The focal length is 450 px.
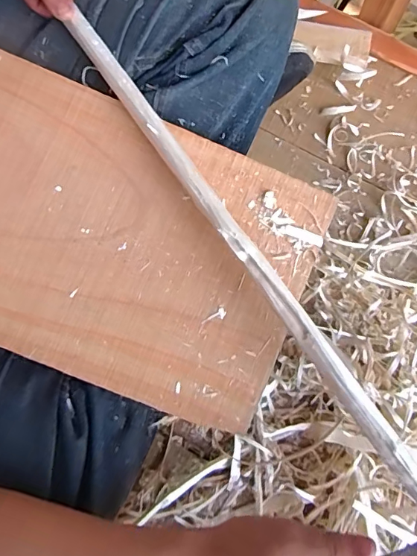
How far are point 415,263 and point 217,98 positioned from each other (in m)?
0.31

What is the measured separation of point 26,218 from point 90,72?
127mm

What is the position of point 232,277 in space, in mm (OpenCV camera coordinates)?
(20, -3, 352)

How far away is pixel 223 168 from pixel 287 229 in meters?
0.07

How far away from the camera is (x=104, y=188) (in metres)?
0.35

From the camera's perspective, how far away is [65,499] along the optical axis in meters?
0.33

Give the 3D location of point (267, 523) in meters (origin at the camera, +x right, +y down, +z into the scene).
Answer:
(0.041, 0.158, 0.326)

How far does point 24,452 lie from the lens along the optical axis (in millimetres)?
339

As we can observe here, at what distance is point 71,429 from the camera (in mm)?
350

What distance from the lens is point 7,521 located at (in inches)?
12.11

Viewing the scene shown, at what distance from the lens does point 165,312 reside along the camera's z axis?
0.35 meters

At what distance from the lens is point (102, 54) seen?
1.070ft

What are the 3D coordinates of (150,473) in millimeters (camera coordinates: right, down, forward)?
(-59, 199, 519)

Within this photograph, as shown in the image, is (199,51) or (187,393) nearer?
(199,51)

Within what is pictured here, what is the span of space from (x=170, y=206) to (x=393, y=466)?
23.3cm

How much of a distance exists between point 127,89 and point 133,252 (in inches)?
4.84

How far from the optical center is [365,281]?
1.638 feet

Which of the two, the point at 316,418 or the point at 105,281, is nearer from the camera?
the point at 105,281

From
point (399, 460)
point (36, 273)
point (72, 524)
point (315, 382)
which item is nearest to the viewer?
point (399, 460)

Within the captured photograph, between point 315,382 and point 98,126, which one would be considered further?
point 315,382

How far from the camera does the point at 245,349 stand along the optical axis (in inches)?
13.97

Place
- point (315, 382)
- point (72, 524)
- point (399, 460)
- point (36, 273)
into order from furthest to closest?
point (315, 382) > point (36, 273) > point (72, 524) > point (399, 460)

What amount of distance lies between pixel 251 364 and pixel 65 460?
0.14 m
